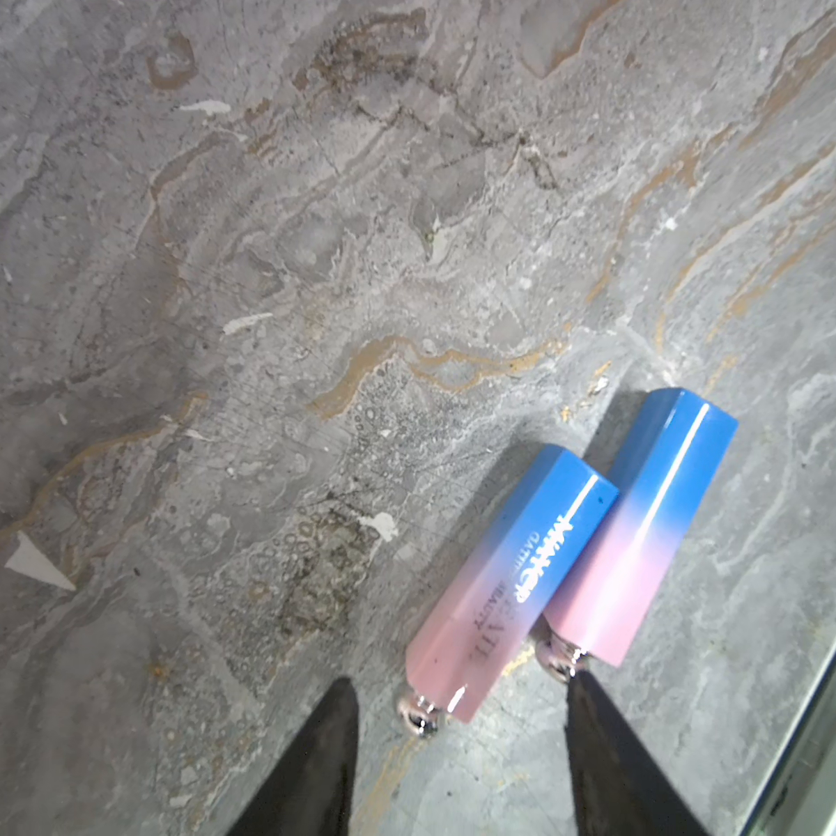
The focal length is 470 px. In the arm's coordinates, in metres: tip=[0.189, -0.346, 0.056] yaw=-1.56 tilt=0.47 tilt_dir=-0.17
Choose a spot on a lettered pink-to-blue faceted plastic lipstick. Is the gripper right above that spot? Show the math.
Lettered pink-to-blue faceted plastic lipstick: at (511, 579)
Where the gripper would land: (454, 640)
Offset right in the image ~ 0.014 m
Offset up in the image ~ 0.014 m
Image right, in the arm's axes = (cos(yaw), sin(yaw)) = (cos(-1.56), sin(-1.56)) = (0.011, -1.000)
Image up, in the arm's axes = (-sin(yaw), cos(yaw)) = (1.000, 0.011)
Move = offset right * image right + offset up * image up = 0.014 * (0.011, -1.000) + 0.014 * (1.000, 0.011) = (0.014, -0.014) m
Goal = tip + move = (0.189, -0.346) + (0.014, -0.014) = (0.203, -0.360) m
Distance to move = sqrt(0.014**2 + (-0.014)**2) = 0.01980 m
Lined up (within 0.02 m)? 0.01980 < 0.02, so yes
